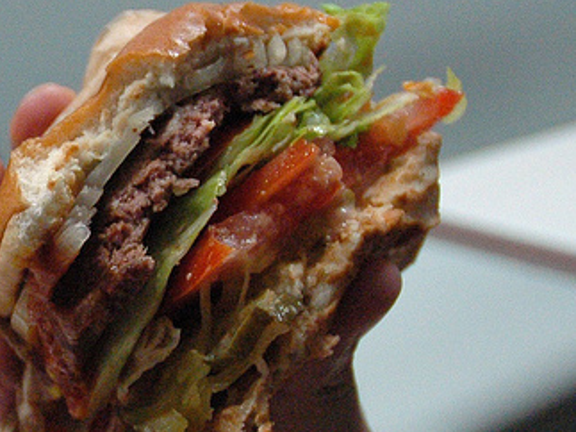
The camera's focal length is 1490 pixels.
Looking through the camera, pixel 264,324 is about 29.3 cm away.
Measured from the camera, the green lettuce at 197,211 is 29.9 cm away.
The direct distance between the green lettuce at 197,211 and the burger at 195,265 works out to 1.2 cm.
The top bun at 120,125 appears at a camera distance of 29.0 cm.
